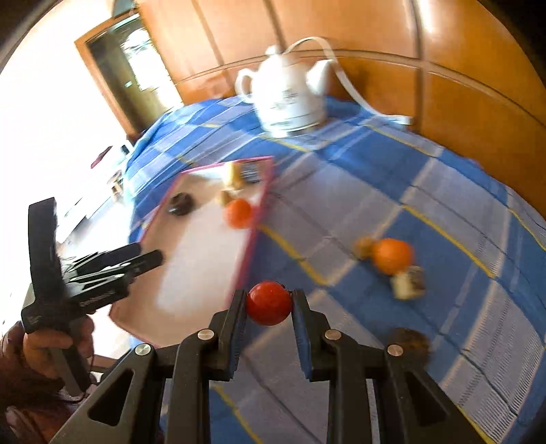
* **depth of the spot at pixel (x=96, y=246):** 148.9cm.
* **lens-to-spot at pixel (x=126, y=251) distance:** 22.5cm.
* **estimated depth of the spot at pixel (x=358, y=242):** 20.8cm.
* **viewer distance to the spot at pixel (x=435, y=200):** 22.5cm.
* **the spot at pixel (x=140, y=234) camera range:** 35.6cm.
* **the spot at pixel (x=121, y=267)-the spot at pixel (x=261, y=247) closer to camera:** The spot at pixel (x=121, y=267).
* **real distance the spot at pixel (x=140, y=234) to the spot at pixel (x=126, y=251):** 15.1cm.
